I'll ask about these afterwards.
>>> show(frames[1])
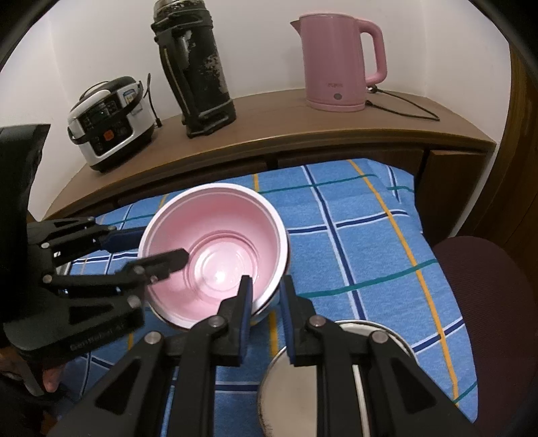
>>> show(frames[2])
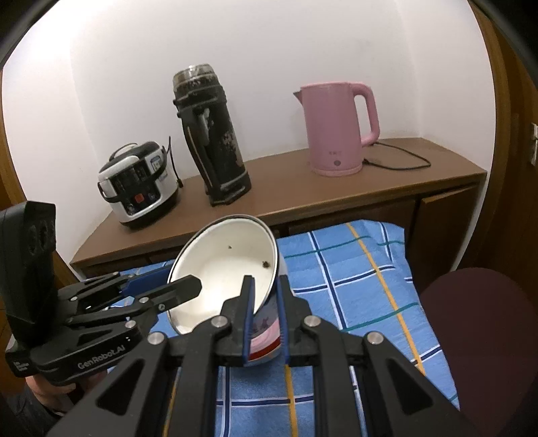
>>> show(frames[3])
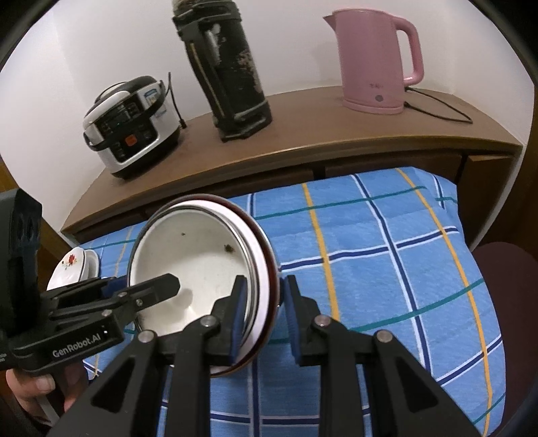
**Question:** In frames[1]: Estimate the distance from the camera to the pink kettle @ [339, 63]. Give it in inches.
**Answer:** 11.4 in

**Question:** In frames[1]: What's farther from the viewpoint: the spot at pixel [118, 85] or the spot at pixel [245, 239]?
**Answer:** The spot at pixel [118, 85]

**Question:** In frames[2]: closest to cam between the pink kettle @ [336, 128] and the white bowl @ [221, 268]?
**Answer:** The white bowl

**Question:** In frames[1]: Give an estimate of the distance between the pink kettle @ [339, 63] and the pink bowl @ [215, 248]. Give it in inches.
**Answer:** 16.3 in

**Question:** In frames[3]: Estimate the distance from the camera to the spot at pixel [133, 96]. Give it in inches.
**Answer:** 11.3 in

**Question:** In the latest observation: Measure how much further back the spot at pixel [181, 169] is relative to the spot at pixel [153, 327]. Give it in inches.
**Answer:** 8.2 in

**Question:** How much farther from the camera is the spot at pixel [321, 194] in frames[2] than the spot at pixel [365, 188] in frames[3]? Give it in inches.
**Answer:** 6.5 in

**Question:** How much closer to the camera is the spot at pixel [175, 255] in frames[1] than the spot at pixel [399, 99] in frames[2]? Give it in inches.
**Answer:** 16.8 in

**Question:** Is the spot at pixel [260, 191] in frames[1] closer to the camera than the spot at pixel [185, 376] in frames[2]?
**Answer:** Nope

